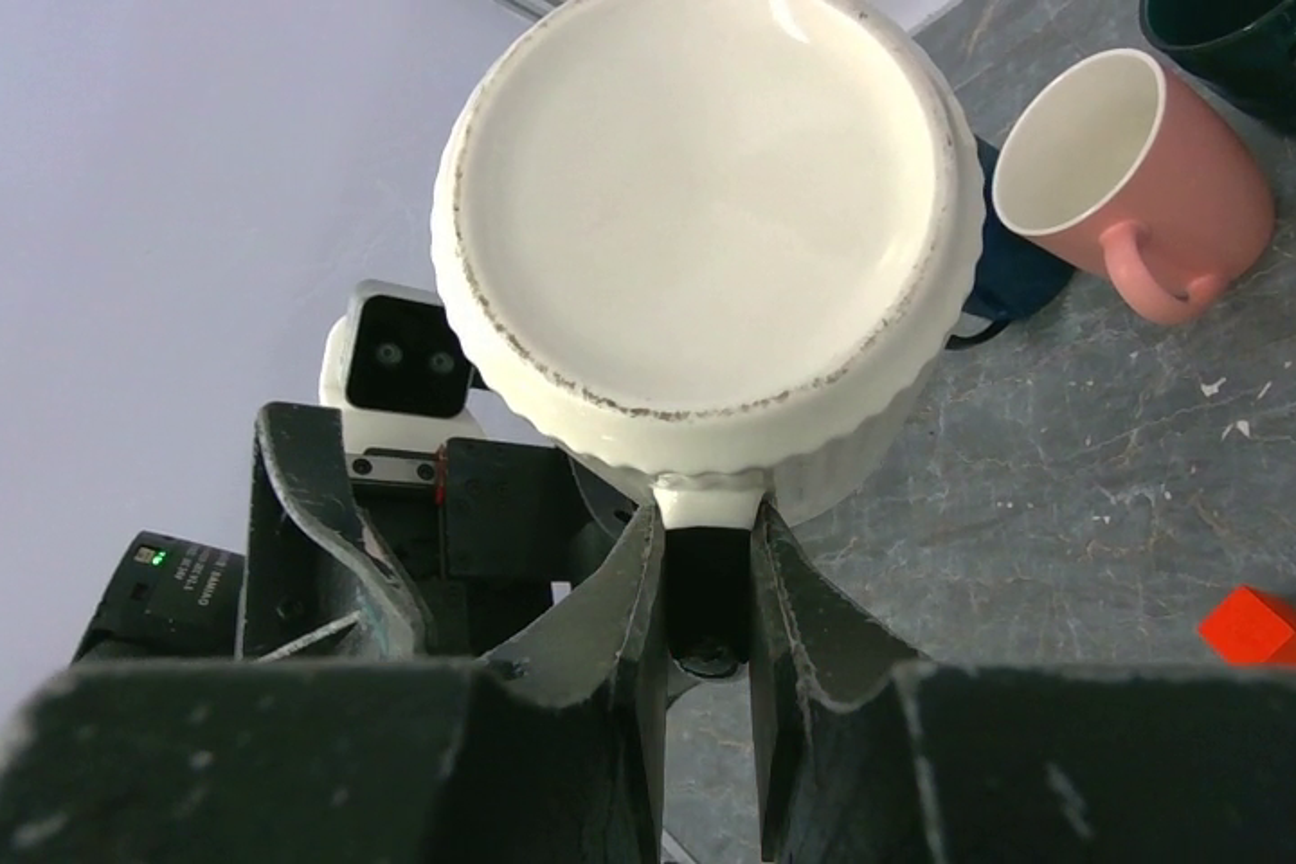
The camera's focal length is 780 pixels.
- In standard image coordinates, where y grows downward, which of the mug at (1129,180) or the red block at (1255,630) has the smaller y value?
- the mug
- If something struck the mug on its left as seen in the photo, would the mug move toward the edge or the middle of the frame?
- the edge
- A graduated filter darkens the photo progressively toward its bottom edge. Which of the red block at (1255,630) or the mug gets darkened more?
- the red block
